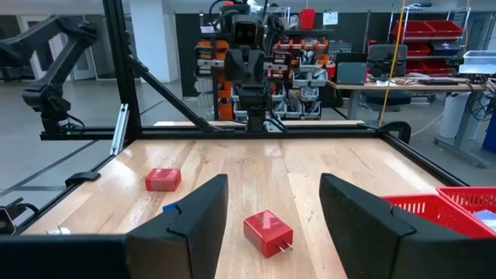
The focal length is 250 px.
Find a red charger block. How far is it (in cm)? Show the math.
Position in the image: (267, 232)
Endpoints: (252, 215), (283, 248)
Size in pixels = √((283 - 252)² + (248 - 215)²) = 45 px
Physical size ≈ 6.1 cm
Distance = focal length × physical size / size in pixels = 250 × 6.1 / 45 = 33.9 cm
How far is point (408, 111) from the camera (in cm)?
384.2
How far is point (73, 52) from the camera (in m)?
0.713
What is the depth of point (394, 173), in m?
0.536
